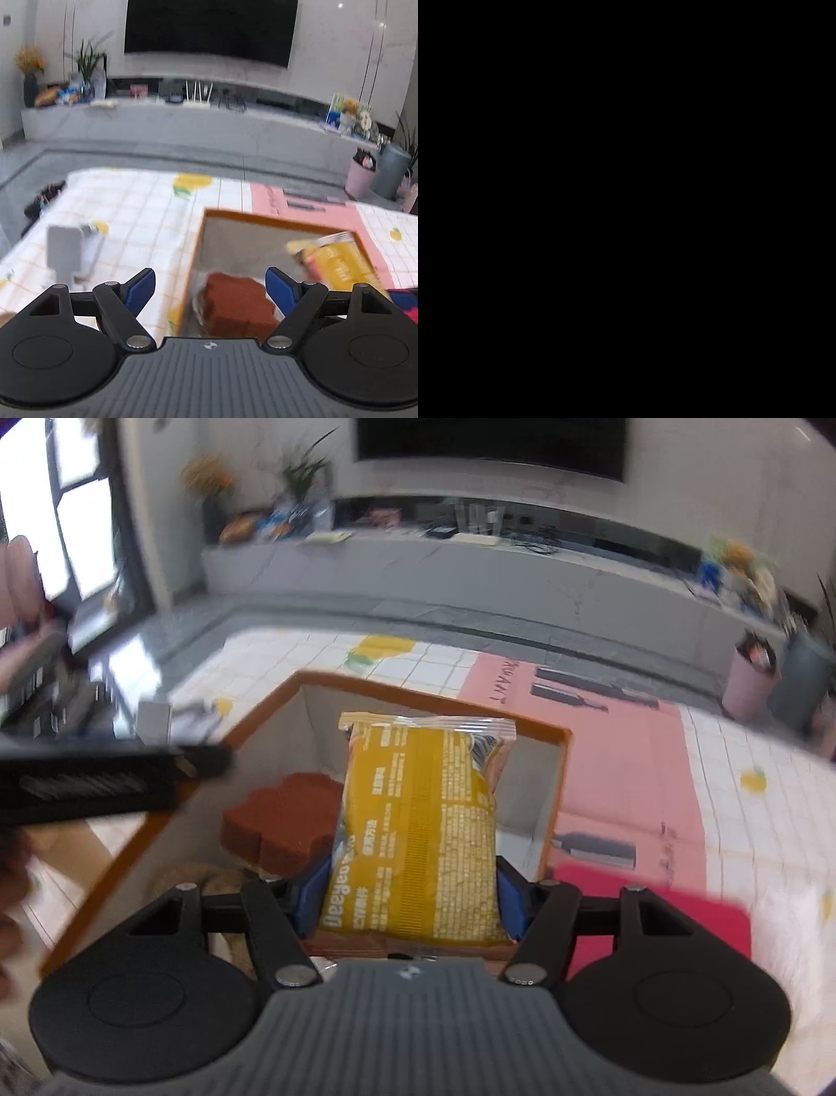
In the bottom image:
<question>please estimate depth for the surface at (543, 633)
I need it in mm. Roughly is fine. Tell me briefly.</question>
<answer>Depth: 1425 mm.</answer>
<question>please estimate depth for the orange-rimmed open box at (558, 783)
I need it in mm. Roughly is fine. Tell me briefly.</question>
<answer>Depth: 212 mm.</answer>
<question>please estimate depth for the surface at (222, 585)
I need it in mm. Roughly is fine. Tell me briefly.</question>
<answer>Depth: 1935 mm.</answer>
